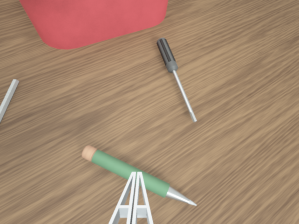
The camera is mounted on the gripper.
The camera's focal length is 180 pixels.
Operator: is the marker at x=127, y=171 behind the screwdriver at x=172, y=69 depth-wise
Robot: No
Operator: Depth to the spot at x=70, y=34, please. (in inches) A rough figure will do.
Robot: 8
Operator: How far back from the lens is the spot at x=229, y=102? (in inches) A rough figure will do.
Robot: 8
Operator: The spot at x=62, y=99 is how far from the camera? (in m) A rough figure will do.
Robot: 0.18
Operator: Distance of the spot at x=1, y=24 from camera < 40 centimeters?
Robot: Yes
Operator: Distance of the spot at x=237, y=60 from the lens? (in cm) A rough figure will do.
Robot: 22
